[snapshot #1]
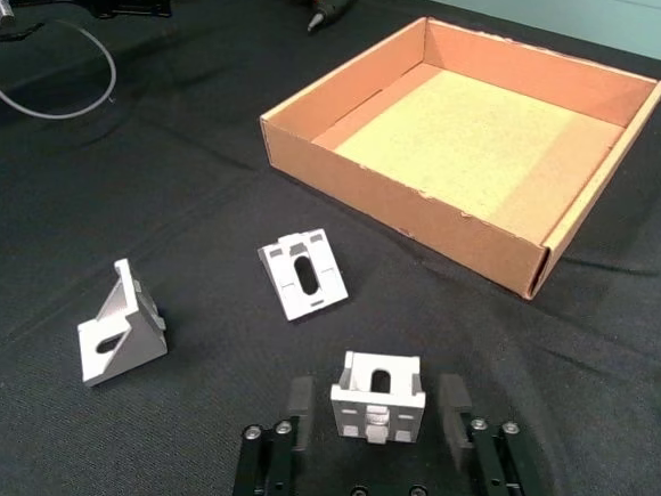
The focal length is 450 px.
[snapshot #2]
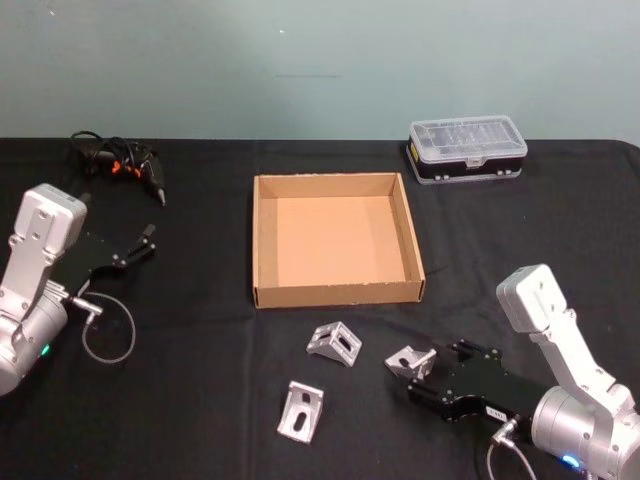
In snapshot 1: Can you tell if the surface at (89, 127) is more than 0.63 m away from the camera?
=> nope
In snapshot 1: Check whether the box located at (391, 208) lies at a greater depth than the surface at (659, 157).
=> nope
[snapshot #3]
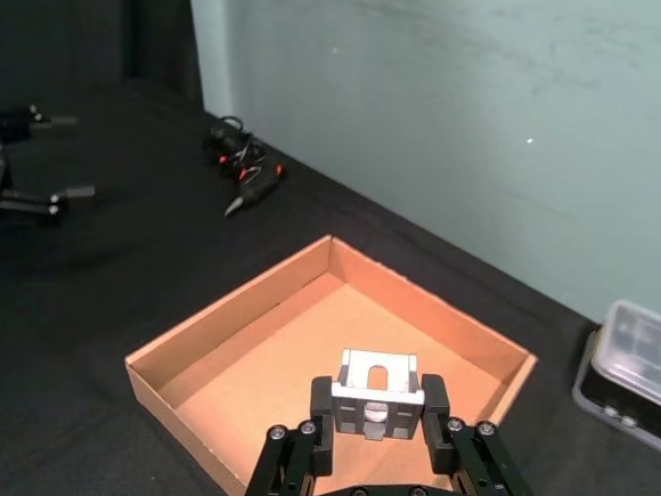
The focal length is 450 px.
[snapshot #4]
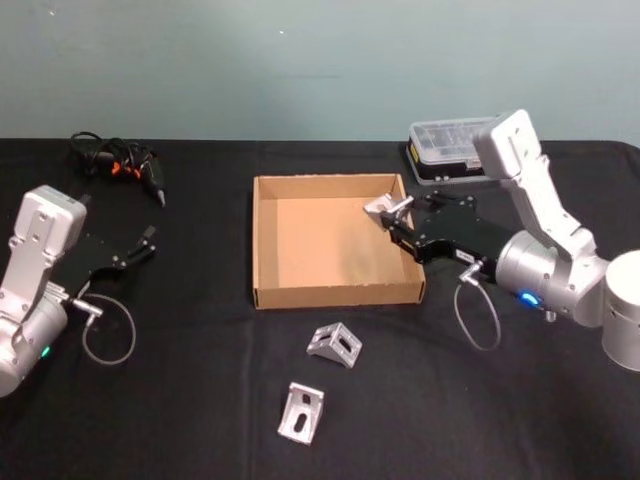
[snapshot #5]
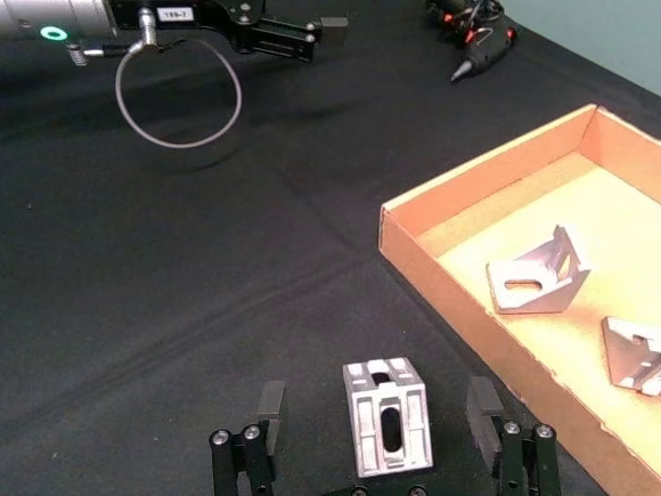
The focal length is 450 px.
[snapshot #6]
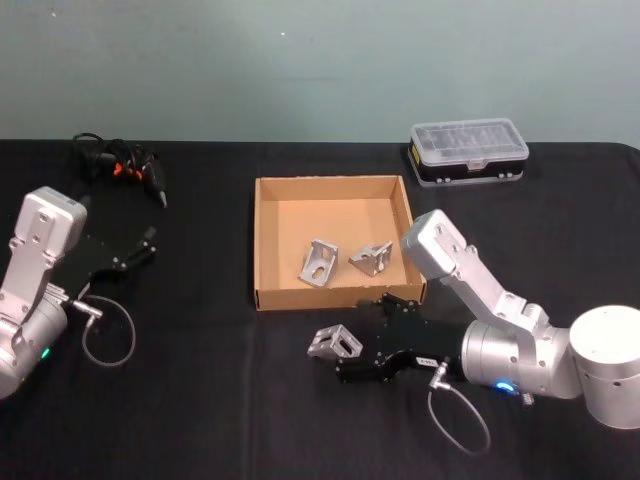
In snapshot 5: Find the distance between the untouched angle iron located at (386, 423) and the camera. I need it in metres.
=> Estimated at 0.204 m.
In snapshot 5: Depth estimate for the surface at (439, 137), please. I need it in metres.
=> That's 0.371 m.
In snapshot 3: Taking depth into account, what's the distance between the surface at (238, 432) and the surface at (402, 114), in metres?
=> 0.637 m or so.
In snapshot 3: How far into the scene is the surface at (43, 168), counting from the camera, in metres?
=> Around 0.526 m.
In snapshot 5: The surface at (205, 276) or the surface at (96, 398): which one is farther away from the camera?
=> The surface at (205, 276).
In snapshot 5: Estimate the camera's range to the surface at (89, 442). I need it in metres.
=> Around 0.219 m.
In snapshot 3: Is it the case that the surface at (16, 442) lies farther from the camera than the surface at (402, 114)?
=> nope
